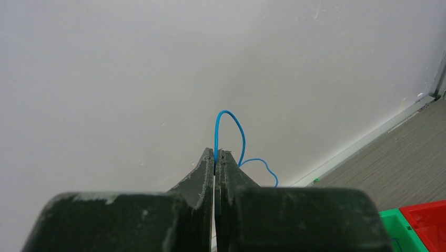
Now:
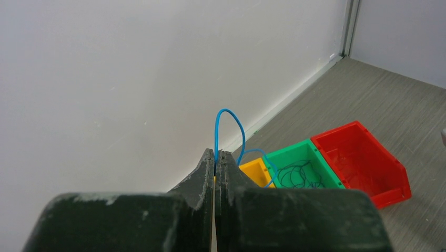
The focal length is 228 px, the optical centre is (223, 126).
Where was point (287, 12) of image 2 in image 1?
[376, 44]
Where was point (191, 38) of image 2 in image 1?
[259, 70]
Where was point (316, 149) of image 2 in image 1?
[410, 228]
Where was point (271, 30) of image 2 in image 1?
[353, 64]
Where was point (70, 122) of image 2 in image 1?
[111, 159]
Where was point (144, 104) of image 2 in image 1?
[194, 143]
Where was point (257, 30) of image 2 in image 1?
[337, 63]
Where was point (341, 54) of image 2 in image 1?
[432, 94]
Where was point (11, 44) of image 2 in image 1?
[61, 73]
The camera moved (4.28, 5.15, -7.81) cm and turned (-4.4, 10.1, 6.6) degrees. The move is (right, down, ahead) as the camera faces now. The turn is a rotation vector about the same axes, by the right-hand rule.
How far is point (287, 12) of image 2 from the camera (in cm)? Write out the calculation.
Same point in image 1: (376, 44)
Lens distortion: small
Corrected for the turn = (376, 44) rotated by (4.4, -10.1, -6.6) degrees = (317, 18)
Shift in x = 317 - 287 = 30 px
Pixels from centre = 317 - 223 = 94 px
Depth = (focal length × move right - pixels from centre × move ahead) / shift = (228 × 4.28 - 94 × (-7.81)) / 30 = (975.84 - (-734.14)) / 30 = 1709.98 / 30 = 57.0 cm
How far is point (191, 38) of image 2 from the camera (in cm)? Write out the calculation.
Same point in image 1: (259, 70)
Lens distortion: small
Corrected for the turn = (259, 70) rotated by (4.4, -10.1, -6.6) degrees = (211, 50)
Shift in x = 211 - 191 = 20 px
Pixels from centre = 211 - 223 = -12 px
Depth = (focal length × move right - pixels from centre × move ahead) / shift = (228 × 4.28 - (-12) × (-7.81)) / 20 = (975.84 - 93.72) / 20 = 882.12 / 20 = 44.1 cm
